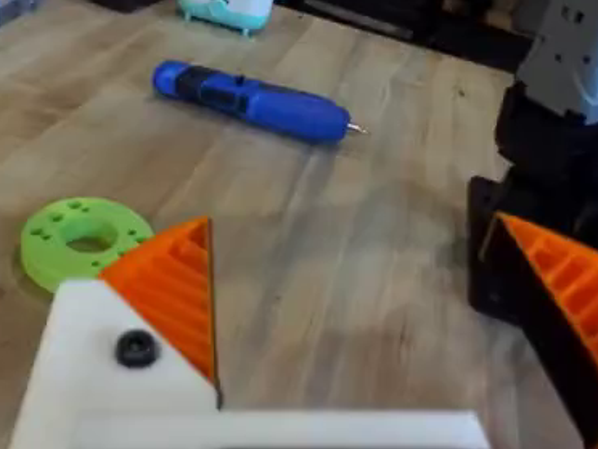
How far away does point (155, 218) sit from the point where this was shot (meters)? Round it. Approximately 0.44 m.
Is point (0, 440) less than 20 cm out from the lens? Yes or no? No.
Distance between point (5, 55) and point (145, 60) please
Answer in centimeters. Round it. I'd say 16 cm.
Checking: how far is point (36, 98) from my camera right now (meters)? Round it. Around 0.54 m.
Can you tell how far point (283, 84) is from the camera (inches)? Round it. Roughly 28 in.
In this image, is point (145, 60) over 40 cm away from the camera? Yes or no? Yes.
